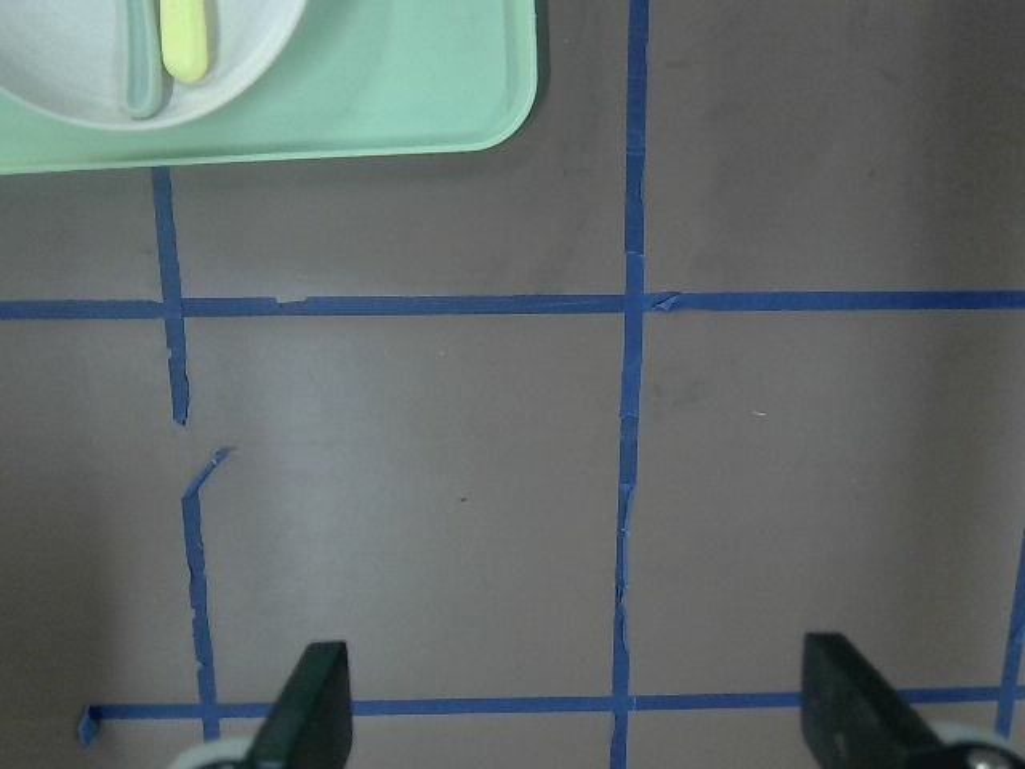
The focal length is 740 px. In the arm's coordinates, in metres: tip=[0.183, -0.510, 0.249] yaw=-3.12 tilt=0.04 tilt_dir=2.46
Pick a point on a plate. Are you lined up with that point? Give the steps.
Plate: pixel (61, 47)
Going straight down, the gripper lands at: (528, 433)
Offset right in the picture ≈ -0.223 m
Offset up in the picture ≈ 0.201 m
Picture right, in the arm's axes = (cos(yaw), sin(yaw)) = (cos(-3.12), sin(-3.12)) = (-1.000, -0.022)
Picture up, in the arm's axes = (-sin(yaw), cos(yaw)) = (0.022, -1.000)
Move = offset right × picture right + offset up × picture up = -0.223 × (-1.000, -0.022) + 0.201 × (0.022, -1.000) = (0.227, -0.196) m
New position = tip + move = (0.183, -0.510) + (0.227, -0.196) = (0.410, -0.706) m
Length of the move = √(0.227² + (-0.196)²) = 0.300 m
Lined up (within 0.02 m)? 0.300 ≥ 0.02, so no
